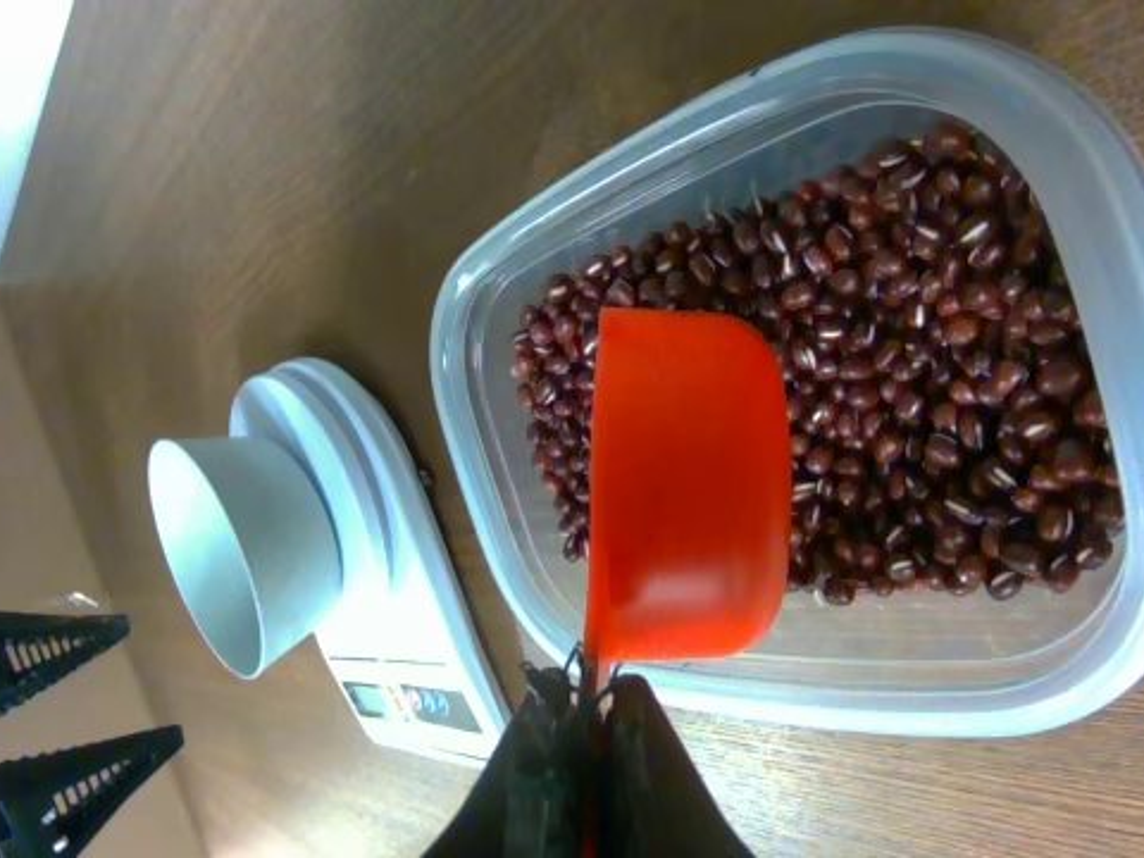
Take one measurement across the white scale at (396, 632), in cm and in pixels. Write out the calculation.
Actual size ~ 21.8 cm
Edges: (287, 362), (451, 761)
Size in the image = sqrt((451 - 287)**2 + (761 - 362)**2) = 431 px
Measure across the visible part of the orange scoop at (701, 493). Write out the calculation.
Actual size ~ 2.9 cm
Edges: (592, 491), (790, 496)
Size in the image = sqrt((790 - 592)**2 + (496 - 491)**2) = 198 px
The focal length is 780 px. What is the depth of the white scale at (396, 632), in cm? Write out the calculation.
Distance from the camera = focal length * actual size / size in the image = 780 * 21.8 / 431 = 39.5 cm
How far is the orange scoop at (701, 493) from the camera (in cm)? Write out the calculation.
Distance from the camera = focal length * actual size / size in the image = 780 * 2.9 / 198 = 11.4 cm
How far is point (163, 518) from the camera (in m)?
0.399
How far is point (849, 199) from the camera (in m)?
0.152
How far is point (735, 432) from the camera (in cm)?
11.0
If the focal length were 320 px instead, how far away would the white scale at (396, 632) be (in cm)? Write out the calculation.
Distance from the camera = focal length * actual size / size in the image = 320 * 21.8 / 431 = 16.2 cm
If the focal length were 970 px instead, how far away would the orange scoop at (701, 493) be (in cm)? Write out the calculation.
Distance from the camera = focal length * actual size / size in the image = 970 * 2.9 / 198 = 14.2 cm
